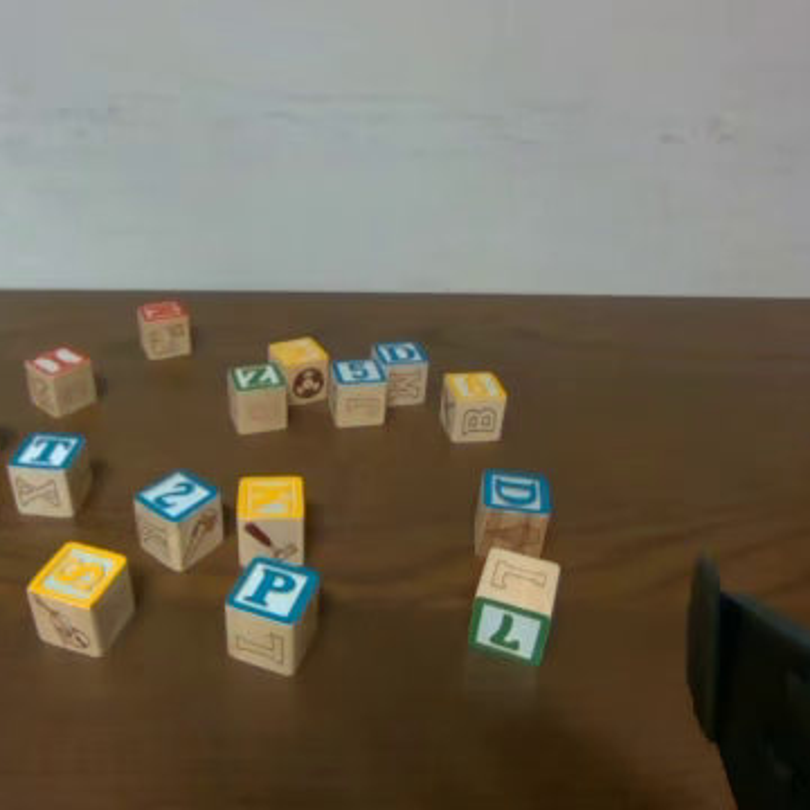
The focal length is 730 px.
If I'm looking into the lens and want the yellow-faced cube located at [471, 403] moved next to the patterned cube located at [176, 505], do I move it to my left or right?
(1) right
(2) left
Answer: 1
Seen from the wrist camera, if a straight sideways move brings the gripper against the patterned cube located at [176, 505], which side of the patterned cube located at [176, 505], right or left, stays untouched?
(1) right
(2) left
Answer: 2
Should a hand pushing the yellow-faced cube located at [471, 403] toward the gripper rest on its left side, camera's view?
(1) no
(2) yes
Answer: 1
